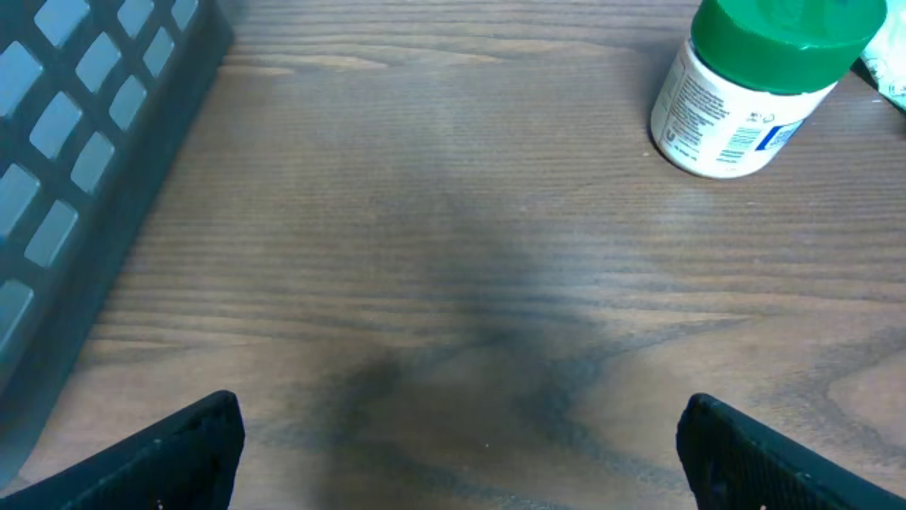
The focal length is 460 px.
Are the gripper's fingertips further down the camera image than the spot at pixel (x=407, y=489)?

no

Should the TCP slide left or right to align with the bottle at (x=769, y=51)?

right

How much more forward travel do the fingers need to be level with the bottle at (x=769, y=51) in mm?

125

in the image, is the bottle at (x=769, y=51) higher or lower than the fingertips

higher

